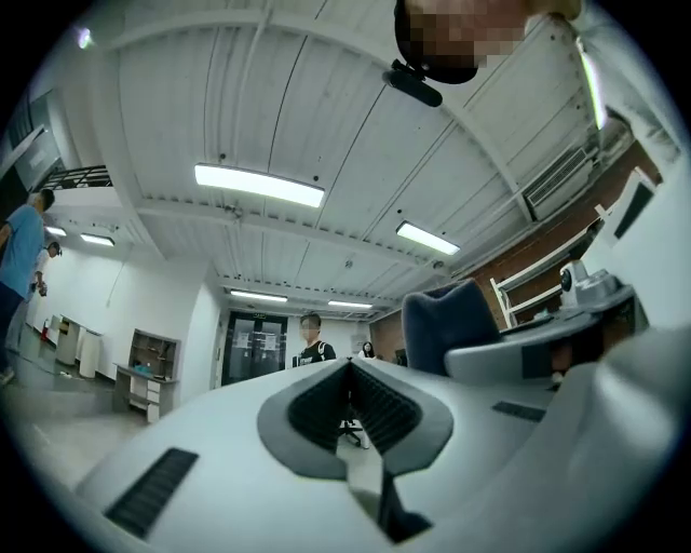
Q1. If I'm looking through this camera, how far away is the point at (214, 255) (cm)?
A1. 259.7cm.

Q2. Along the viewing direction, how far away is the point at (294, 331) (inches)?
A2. 183.8in.

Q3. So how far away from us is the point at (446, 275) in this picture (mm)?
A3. 3342mm.

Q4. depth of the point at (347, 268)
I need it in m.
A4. 3.315m.

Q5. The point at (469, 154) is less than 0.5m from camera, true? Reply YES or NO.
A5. NO.

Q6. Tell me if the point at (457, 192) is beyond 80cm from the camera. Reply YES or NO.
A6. YES.

